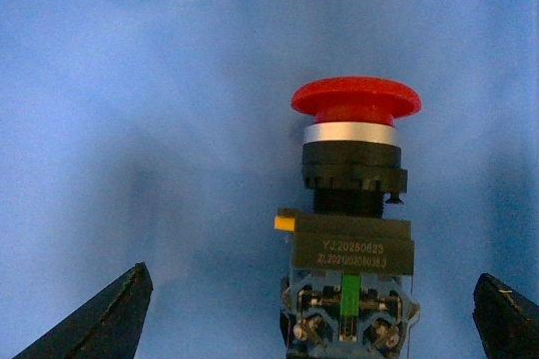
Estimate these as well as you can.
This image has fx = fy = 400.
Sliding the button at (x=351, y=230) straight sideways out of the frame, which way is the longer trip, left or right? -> left
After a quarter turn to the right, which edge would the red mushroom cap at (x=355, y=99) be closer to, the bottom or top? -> bottom
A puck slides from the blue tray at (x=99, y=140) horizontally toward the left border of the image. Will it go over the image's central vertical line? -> no
